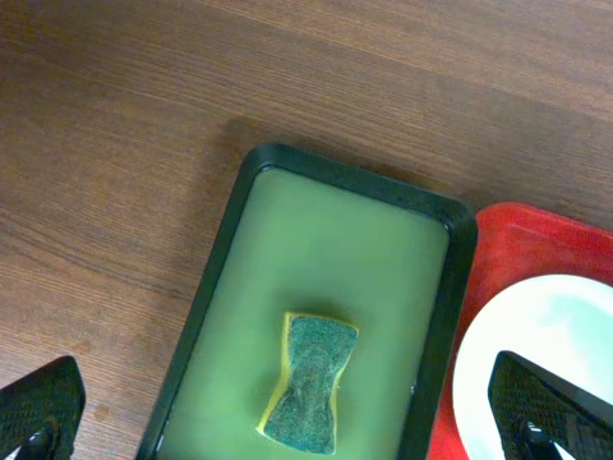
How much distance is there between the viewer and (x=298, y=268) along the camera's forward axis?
1.115ft

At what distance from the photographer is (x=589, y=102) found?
16.03 inches

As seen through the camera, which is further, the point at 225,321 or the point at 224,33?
the point at 224,33

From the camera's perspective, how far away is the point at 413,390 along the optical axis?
0.325 meters

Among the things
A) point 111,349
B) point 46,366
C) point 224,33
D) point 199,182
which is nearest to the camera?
point 46,366

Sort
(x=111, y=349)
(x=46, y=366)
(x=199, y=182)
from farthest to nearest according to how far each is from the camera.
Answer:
(x=199, y=182), (x=111, y=349), (x=46, y=366)

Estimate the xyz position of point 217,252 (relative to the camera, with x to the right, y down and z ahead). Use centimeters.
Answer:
(-7.0, 1.8, 32.4)

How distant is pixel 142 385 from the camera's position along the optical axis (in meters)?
0.314

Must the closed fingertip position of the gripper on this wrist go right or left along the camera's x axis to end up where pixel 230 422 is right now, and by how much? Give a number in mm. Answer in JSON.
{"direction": "left", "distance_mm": 53}

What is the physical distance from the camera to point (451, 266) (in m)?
0.341

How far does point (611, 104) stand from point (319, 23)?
0.958ft

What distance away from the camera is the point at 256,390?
31.6cm

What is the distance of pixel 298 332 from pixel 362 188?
0.128 metres

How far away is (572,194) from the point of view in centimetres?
38.3

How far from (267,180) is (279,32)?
0.507ft

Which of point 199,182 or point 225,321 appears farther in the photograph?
point 199,182

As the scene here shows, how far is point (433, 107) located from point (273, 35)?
0.167 meters

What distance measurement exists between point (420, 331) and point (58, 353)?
0.940 ft

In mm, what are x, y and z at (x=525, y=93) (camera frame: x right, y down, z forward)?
(209, -130, 403)

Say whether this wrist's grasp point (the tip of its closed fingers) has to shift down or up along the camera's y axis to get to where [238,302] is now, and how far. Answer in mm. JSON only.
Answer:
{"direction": "down", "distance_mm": 24}

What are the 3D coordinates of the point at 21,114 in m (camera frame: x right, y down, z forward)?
(-0.253, -0.103, 0.355)

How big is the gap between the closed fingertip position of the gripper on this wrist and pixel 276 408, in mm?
230

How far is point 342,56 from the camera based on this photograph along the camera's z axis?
39.6cm

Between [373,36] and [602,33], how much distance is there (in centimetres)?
23.4

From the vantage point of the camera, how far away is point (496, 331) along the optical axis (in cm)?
34.3

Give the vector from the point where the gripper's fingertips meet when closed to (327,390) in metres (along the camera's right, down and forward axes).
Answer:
(0.020, 0.083, 0.207)

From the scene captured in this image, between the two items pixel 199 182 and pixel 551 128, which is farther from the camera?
pixel 551 128
